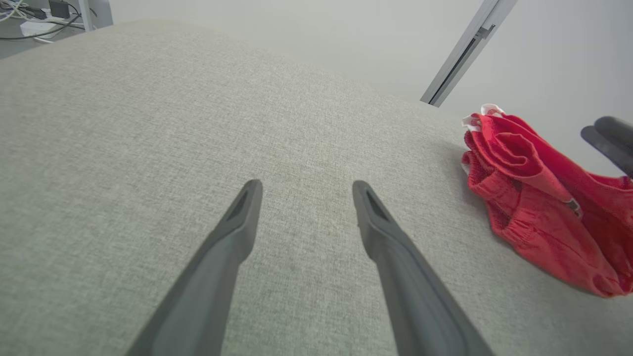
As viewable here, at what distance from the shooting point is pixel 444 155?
0.275 metres

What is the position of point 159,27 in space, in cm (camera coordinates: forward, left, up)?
(33.8, 22.6, 20.0)

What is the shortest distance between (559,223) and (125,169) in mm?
316

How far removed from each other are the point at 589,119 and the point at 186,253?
1.043m

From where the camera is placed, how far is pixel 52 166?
13.9cm

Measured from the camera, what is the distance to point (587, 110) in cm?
66.6

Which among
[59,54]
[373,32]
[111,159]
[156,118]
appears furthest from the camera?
[373,32]

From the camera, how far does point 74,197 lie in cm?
13.1

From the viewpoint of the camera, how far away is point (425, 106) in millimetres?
386

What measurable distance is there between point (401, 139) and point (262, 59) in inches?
8.54

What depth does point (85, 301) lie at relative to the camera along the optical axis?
0.105 m

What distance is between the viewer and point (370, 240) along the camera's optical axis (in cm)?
8.0

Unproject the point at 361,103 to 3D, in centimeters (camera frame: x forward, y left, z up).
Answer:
(31.6, -5.7, 8.4)

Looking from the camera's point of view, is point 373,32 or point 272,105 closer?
point 272,105

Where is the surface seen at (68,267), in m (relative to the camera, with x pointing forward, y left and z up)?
(0.110, 0.120, -0.048)

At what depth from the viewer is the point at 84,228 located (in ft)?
0.402

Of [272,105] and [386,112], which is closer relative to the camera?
[272,105]

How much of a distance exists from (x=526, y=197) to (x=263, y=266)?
205mm

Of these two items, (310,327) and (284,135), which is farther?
(284,135)

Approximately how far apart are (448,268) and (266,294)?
125mm

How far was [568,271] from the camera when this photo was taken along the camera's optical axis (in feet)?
0.608

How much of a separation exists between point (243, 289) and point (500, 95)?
0.837 metres

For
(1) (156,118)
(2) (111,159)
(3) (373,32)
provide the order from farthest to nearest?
(3) (373,32), (1) (156,118), (2) (111,159)
